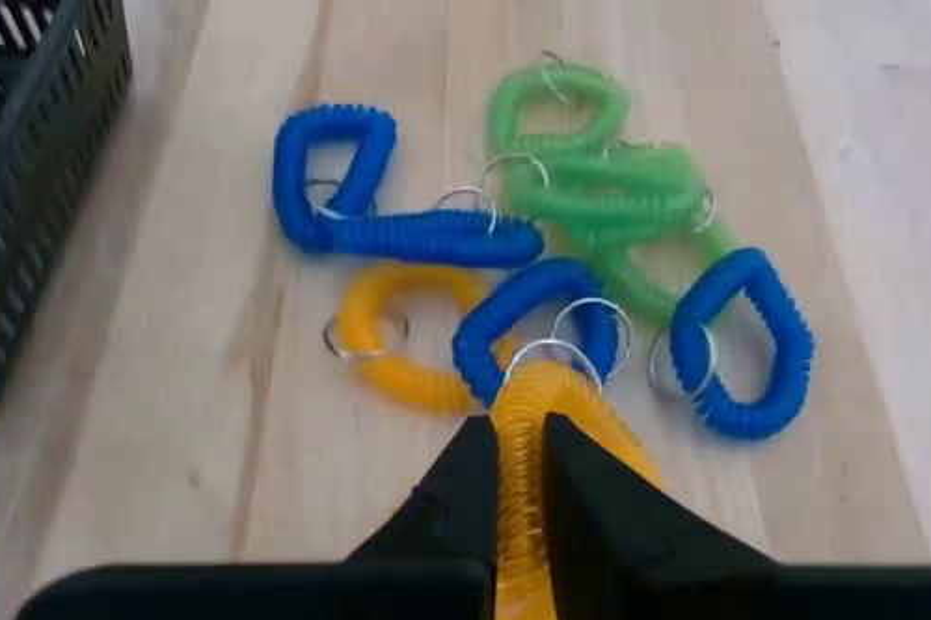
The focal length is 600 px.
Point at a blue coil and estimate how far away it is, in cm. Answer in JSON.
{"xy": [756, 419], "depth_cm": 17.2}
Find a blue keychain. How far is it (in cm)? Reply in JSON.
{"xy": [466, 239], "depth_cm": 18.0}
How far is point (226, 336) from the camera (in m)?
0.18
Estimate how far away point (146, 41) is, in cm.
22.1
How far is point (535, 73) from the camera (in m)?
0.22
